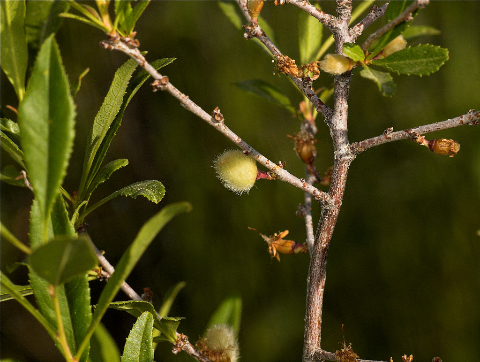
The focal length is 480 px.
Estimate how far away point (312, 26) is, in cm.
15.8
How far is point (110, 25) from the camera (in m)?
0.102
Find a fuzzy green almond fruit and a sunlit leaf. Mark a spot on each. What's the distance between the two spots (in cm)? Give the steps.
Fuzzy green almond fruit: pixel (236, 170), depth ≈ 12.1 cm
Sunlit leaf: pixel (416, 59), depth ≈ 10.7 cm
Offset across the image ≈ 4.7 cm
Depth offset = 12.1 - 10.7 = 1.4 cm
Total distance = √(offset across the image² + depth offset²) = √(4.7² + 1.4²) = 4.9 cm
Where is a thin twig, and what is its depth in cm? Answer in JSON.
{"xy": [218, 123], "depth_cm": 10.8}
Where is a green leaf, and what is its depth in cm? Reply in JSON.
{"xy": [47, 126], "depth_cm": 9.1}
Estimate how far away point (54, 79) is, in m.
0.090
